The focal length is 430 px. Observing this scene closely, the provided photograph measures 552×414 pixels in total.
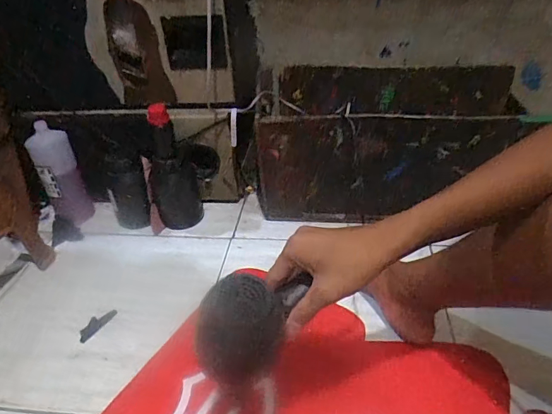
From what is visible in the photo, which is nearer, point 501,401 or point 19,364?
point 501,401

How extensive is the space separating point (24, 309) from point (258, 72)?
0.727m

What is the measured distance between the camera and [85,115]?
908 mm

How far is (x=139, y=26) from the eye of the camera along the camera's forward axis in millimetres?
788

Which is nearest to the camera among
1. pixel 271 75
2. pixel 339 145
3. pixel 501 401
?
pixel 501 401

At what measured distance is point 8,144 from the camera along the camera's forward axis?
0.851 metres

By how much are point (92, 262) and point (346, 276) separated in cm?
64.8

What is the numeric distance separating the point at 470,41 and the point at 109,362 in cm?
97.9

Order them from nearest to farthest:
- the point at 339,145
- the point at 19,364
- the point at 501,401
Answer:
the point at 501,401 < the point at 19,364 < the point at 339,145

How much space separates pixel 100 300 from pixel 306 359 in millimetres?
394

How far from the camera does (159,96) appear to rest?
88.2 cm

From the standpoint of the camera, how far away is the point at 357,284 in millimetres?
406

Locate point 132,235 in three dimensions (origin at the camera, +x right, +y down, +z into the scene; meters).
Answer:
(-0.314, 0.061, 0.945)

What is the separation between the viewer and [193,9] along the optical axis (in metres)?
0.778

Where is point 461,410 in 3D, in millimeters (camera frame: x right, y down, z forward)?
(244, 268, 568)

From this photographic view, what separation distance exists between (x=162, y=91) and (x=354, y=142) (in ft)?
1.305

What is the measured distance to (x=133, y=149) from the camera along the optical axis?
91.7cm

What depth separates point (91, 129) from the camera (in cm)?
91.4

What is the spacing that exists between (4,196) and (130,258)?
0.263 m

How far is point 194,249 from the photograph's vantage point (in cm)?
86.8

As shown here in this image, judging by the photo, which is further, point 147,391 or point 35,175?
point 35,175

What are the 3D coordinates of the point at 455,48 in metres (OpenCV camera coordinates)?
(0.408, -0.362, 0.986)

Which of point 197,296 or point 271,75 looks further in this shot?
point 271,75
